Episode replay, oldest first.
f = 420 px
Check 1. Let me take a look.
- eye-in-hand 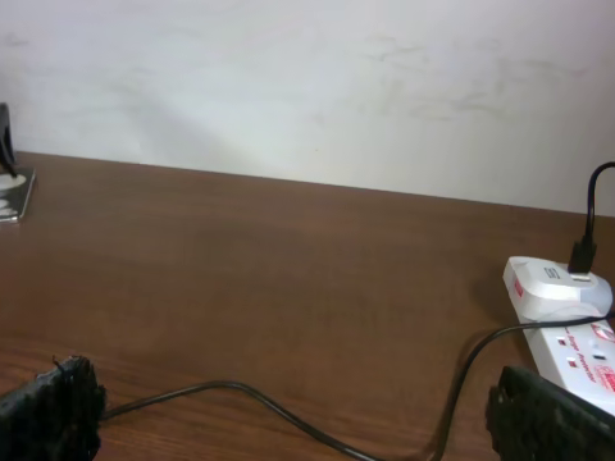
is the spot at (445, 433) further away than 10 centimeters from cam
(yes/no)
yes

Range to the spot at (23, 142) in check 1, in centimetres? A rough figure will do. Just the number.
68

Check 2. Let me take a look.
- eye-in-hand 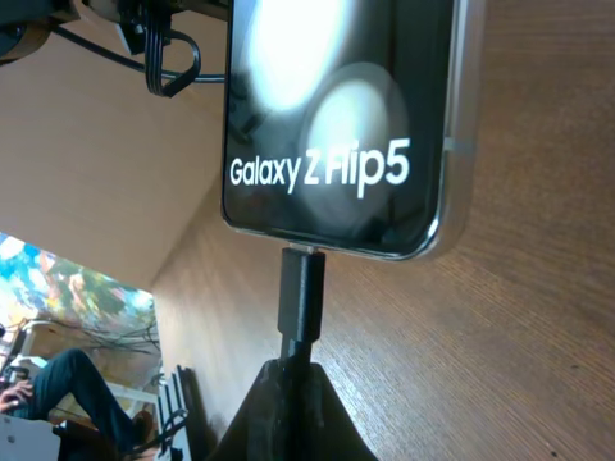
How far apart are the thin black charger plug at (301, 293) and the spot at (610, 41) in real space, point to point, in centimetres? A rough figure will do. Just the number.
33

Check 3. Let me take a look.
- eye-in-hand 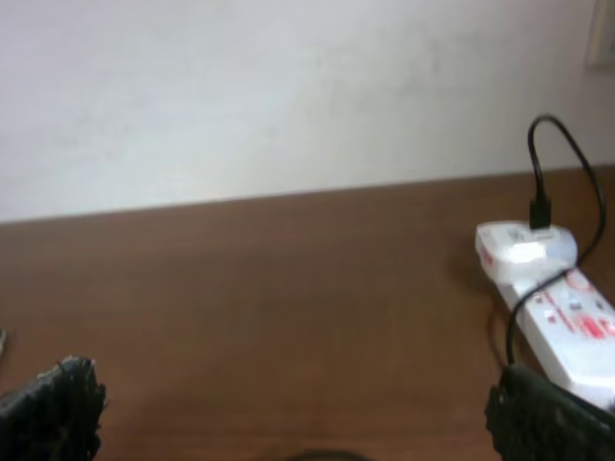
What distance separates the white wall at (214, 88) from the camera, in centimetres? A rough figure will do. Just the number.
56

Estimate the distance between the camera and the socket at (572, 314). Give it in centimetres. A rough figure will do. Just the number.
31

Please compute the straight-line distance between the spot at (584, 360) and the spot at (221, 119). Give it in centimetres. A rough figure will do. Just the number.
50

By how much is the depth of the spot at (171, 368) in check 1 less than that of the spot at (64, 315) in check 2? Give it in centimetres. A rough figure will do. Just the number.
206

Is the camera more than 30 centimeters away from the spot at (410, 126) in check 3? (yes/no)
yes

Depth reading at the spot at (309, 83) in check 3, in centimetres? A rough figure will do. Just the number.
56

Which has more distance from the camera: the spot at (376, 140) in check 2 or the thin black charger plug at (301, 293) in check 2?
thin black charger plug at (301, 293) in check 2

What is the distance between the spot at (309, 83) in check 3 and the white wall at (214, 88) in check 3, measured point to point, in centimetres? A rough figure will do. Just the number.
13

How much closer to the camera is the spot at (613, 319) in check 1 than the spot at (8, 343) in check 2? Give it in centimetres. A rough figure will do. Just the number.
175

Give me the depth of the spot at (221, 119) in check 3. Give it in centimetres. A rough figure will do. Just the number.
58

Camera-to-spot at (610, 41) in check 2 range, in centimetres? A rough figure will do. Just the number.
29

